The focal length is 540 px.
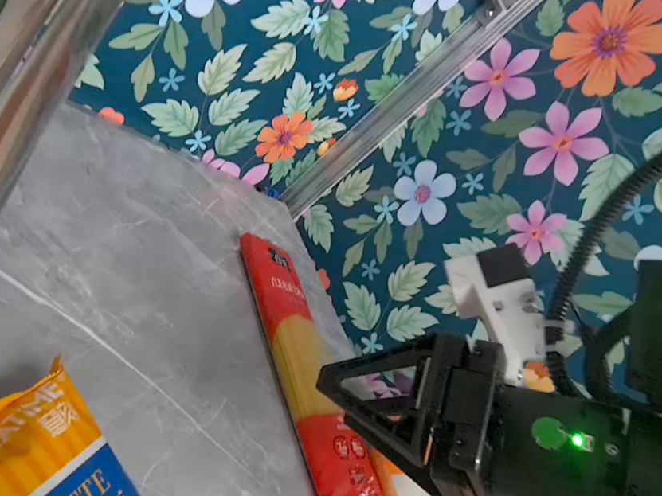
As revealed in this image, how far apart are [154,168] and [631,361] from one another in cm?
47.2

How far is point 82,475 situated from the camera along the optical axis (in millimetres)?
256

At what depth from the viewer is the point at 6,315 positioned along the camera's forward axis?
321 mm

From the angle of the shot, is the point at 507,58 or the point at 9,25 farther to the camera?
the point at 507,58

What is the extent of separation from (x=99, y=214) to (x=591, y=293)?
21.25 inches

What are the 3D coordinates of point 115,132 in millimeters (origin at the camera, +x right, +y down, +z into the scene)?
(-238, -117, 555)

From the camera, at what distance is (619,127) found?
0.674m

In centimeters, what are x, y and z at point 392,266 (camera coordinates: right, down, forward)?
(7.9, 2.7, 78.9)

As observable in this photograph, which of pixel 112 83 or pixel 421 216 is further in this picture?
pixel 421 216

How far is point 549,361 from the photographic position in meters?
0.320

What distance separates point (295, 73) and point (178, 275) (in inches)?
12.44

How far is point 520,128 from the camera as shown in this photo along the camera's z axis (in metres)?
0.731

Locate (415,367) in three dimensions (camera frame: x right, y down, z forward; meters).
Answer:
(0.043, 0.062, 0.300)

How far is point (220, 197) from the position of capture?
662 mm

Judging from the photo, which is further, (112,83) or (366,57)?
(366,57)

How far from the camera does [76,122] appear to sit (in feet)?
1.673

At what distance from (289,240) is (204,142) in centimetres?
17.3

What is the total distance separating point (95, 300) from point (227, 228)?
0.254 metres

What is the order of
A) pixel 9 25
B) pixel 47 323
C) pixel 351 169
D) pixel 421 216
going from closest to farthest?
pixel 9 25
pixel 47 323
pixel 421 216
pixel 351 169

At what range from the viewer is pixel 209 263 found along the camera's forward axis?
55.5cm

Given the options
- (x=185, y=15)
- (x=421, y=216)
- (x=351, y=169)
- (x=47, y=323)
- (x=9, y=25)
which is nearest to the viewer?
(x=9, y=25)

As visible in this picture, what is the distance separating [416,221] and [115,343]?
496 millimetres

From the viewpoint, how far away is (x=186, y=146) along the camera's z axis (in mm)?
689
